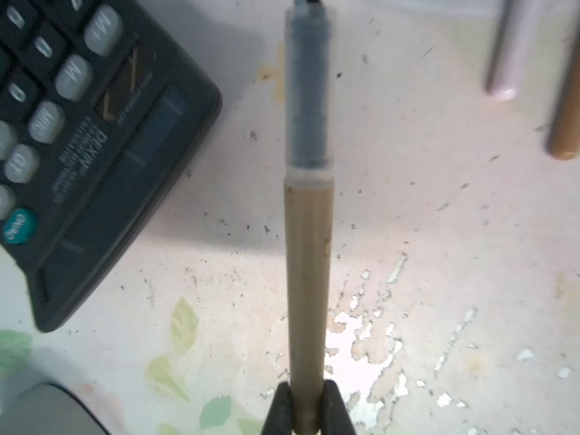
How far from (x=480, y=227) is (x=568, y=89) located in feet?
0.218

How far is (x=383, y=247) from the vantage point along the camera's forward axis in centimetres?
13.9

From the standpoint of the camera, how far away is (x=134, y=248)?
155 mm

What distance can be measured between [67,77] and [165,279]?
9.4 centimetres

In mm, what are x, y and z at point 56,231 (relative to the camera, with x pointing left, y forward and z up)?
(101, 126, -6)

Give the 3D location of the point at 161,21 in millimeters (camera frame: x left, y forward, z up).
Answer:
(60, 139, 85)

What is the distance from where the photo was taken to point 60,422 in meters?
0.161

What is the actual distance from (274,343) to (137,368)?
83 millimetres

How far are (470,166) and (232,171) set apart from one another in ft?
0.380

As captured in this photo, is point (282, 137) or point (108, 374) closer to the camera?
point (282, 137)

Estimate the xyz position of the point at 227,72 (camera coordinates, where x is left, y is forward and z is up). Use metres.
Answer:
(0.030, 0.138, 0.064)

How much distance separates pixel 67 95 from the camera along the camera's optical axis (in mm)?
121

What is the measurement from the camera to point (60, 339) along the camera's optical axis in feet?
0.551

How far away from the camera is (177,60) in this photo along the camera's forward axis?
110 millimetres

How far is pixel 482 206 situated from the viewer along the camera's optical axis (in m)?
0.131

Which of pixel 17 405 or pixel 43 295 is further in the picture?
pixel 17 405

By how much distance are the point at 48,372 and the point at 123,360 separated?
0.164ft

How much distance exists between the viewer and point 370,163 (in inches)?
5.31

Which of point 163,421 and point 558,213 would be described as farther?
point 163,421

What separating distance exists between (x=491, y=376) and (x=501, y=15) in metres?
0.164

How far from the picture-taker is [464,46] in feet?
0.405
